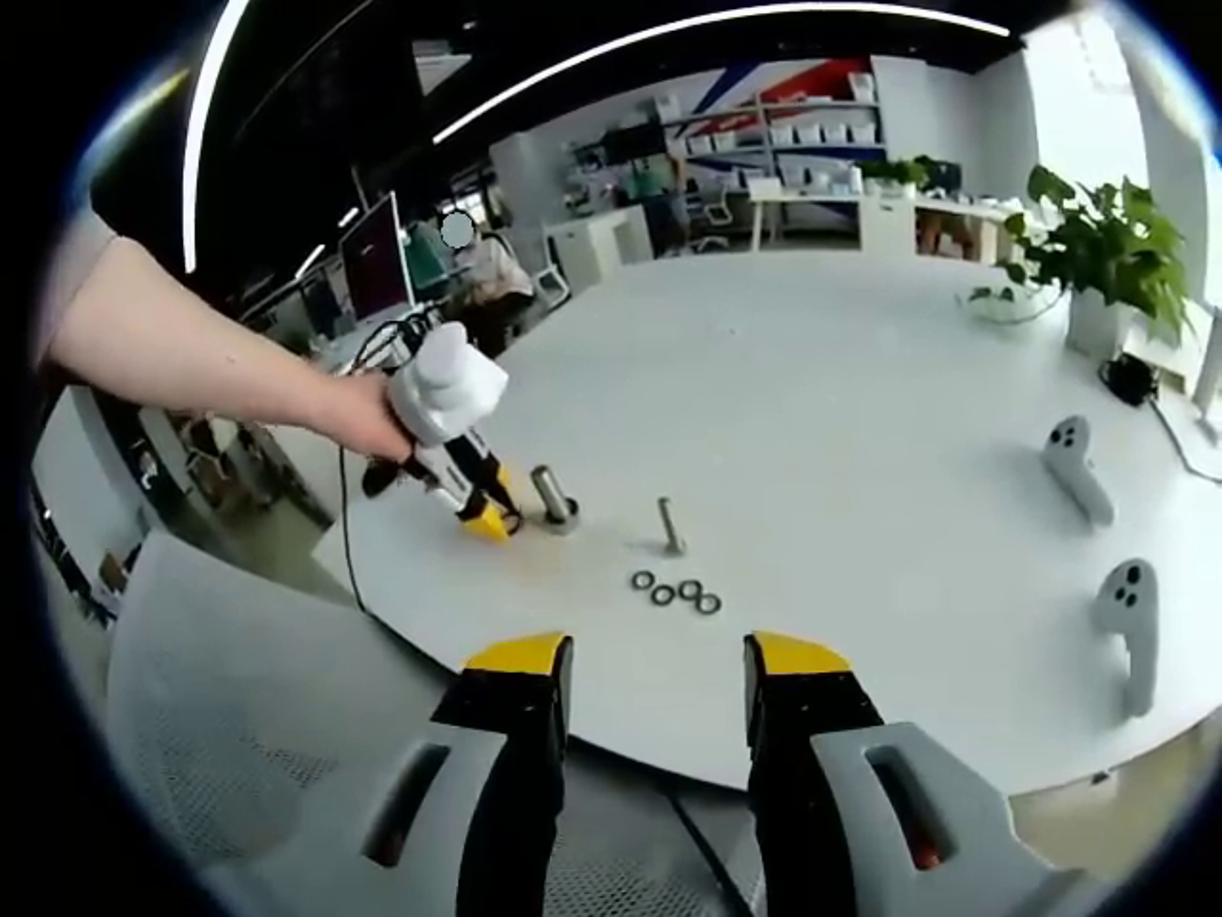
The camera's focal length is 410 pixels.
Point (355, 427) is 7in above the table.
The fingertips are 6in off the table.
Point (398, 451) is 6in above the table.
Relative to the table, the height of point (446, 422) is 6in.
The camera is 11in above the table.
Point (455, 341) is 8in above the table.
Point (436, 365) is 8in above the table.
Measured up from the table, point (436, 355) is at 8in.
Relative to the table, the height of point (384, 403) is 7in.
